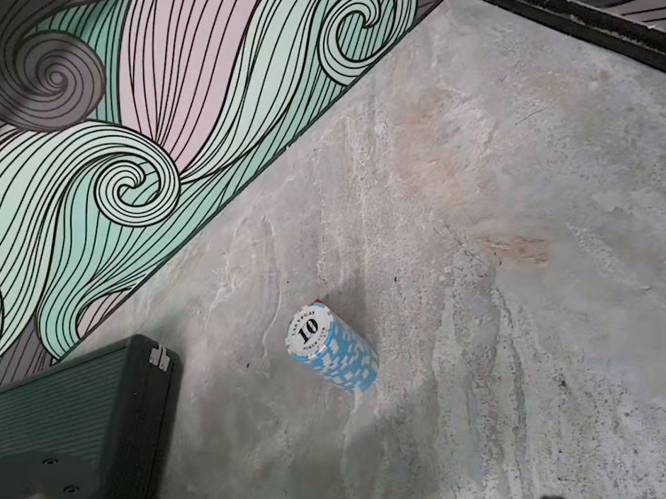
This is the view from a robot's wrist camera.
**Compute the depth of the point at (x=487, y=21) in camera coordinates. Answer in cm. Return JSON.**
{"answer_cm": 52.7}

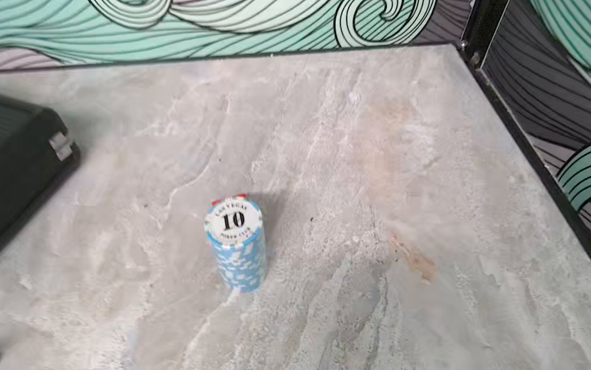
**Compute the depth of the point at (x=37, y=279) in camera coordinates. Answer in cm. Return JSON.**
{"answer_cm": 30.1}

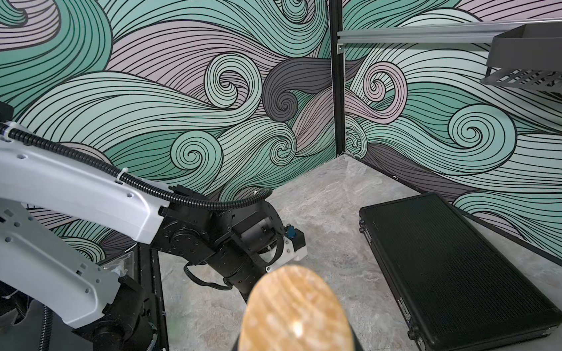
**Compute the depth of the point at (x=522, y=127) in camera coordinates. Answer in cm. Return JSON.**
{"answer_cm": 44.4}

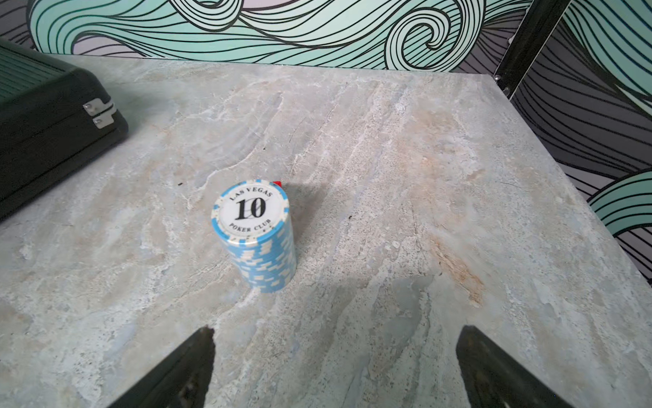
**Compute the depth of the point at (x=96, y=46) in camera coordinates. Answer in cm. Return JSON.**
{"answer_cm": 42.2}

